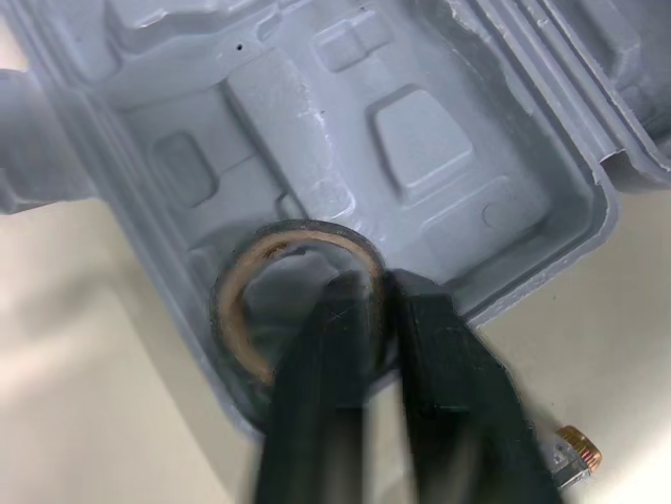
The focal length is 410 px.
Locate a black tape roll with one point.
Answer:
(294, 298)

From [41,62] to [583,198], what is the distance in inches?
6.00

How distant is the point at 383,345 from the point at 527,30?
3.91 inches

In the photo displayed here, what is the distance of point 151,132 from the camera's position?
0.12 meters

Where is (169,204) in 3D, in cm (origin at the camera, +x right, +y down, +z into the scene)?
(-4.5, -1.3, 11.2)

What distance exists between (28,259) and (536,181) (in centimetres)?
14.7

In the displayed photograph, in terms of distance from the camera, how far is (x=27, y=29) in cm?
11.2

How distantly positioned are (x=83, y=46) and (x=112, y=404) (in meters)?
0.10

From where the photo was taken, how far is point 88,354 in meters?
0.11

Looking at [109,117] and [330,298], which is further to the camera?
[109,117]

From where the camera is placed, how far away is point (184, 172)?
0.11 m

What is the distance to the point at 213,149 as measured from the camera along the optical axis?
4.59 inches

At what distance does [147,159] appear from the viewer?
11.4cm

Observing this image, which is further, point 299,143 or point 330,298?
point 299,143

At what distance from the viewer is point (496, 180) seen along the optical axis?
0.399ft

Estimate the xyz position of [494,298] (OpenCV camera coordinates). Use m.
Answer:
(0.042, 0.012, 0.108)

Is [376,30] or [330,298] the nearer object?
[330,298]

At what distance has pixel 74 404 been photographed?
4.32 inches
